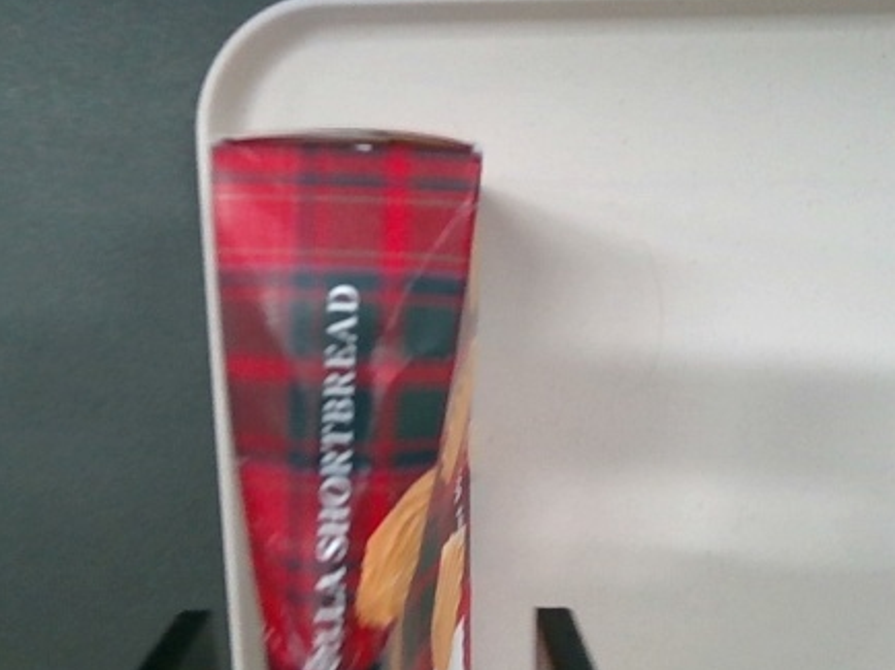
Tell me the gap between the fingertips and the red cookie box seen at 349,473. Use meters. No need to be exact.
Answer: 0.06 meters
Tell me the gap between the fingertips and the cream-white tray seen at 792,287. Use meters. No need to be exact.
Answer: 0.15 meters
